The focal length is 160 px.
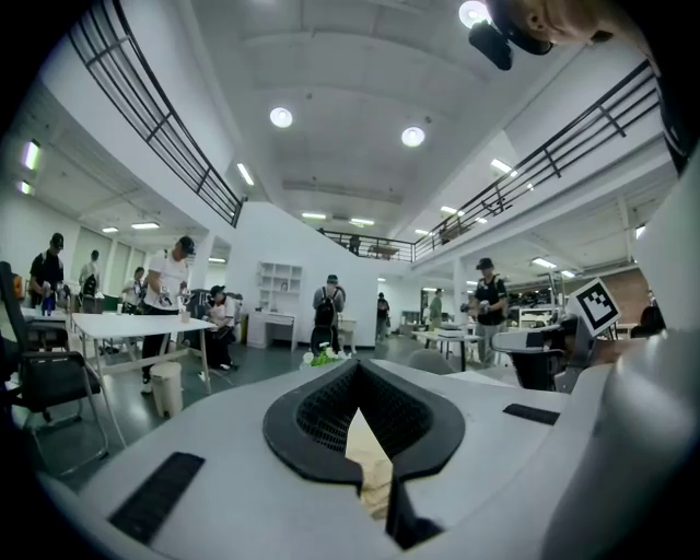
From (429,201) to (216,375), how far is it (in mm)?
7072

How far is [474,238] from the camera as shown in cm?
310.7

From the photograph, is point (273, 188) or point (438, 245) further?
point (273, 188)

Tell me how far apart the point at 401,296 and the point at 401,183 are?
15.631ft

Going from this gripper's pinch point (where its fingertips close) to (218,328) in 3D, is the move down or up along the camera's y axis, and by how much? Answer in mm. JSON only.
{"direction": "down", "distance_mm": 661}

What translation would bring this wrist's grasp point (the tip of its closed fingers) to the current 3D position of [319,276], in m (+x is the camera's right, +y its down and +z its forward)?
(-0.863, -0.105, 3.865)

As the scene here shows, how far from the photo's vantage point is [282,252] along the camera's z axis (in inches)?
153.40

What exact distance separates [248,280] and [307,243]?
68.04 inches

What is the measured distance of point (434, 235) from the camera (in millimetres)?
4948

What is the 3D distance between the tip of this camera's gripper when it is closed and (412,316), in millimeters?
7287

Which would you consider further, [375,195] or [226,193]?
[375,195]

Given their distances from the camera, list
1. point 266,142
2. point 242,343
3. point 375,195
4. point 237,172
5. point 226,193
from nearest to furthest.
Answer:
point 242,343, point 226,193, point 266,142, point 237,172, point 375,195

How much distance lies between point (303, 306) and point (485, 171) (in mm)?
6411

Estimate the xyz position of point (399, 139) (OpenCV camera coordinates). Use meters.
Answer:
(1.395, -4.353, 4.195)

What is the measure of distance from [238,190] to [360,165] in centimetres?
477.9

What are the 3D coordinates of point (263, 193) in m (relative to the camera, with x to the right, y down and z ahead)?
(-3.424, -3.181, 5.310)

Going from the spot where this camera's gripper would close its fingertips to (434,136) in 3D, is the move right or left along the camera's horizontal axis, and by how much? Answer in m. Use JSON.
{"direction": "right", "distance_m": 2.437}

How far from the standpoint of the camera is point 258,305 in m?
3.536

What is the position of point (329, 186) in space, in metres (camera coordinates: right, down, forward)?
(-1.097, -3.990, 6.608)

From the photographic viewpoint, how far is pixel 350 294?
4061 mm

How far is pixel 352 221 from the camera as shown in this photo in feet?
28.284

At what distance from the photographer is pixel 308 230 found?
413.7 cm

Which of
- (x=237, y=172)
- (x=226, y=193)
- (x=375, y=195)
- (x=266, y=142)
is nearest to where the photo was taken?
(x=226, y=193)

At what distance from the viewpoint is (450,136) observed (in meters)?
3.531

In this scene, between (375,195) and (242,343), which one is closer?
(242,343)

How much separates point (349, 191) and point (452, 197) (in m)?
4.237

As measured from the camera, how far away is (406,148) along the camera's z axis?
14.732 feet
